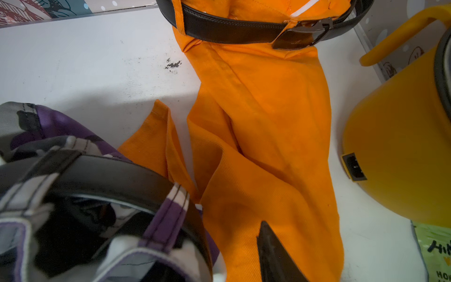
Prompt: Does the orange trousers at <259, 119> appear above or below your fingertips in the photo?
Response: Above

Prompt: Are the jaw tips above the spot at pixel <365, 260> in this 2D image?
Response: Yes

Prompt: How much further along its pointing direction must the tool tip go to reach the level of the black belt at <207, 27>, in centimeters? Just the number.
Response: 17.4

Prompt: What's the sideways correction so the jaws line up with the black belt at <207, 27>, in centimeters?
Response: left 2.3

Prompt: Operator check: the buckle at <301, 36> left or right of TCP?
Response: right

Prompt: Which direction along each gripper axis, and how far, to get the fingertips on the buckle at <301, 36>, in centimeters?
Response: right 11.1 / up 11.0 / forward 20.8

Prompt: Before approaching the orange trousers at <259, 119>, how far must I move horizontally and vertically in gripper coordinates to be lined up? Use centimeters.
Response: right 3.9 / up 2.5

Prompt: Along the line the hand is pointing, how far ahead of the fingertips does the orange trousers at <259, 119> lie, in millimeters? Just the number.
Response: 111

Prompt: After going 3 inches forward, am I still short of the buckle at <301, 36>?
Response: Yes

